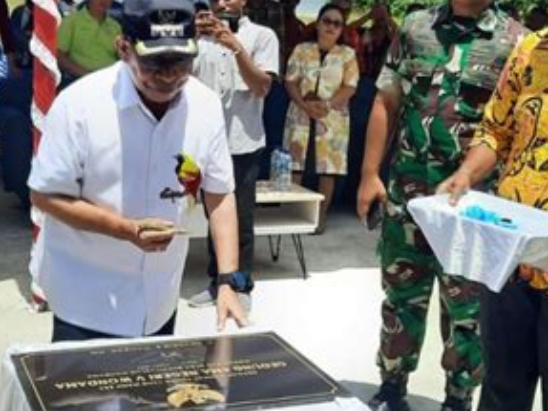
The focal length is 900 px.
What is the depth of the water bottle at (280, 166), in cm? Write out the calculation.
Endpoints: (280, 148), (280, 189)
Physical span ≈ 27.8 cm
Span in pixels = 189 - 148 = 41 px
Distance = focal length * physical span / span in pixels = 900 * 27.8 / 41 = 610.2 cm
